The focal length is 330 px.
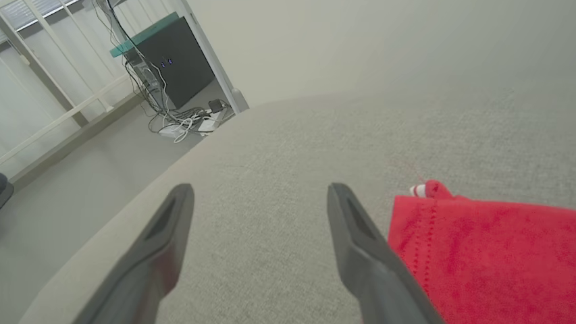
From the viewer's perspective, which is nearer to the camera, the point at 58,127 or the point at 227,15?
the point at 227,15

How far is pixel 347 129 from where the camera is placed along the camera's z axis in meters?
0.364

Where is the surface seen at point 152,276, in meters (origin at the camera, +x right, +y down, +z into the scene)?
(-0.031, 0.026, 0.072)

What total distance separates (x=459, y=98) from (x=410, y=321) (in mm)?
316

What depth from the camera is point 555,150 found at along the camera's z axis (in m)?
0.224

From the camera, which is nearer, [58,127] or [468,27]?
[468,27]

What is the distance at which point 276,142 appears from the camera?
413 millimetres

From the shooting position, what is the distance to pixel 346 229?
8.7 centimetres

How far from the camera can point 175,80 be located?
1780mm

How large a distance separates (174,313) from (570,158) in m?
0.285

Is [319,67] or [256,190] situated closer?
[256,190]

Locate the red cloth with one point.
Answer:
(538, 278)

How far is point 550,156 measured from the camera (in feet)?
0.729

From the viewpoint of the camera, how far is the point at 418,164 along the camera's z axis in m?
0.268

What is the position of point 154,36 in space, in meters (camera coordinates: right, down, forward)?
(-0.668, -0.630, 1.597)

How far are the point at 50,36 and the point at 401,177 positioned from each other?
237.4 centimetres

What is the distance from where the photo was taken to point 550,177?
20.8cm

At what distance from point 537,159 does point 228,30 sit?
0.860 metres
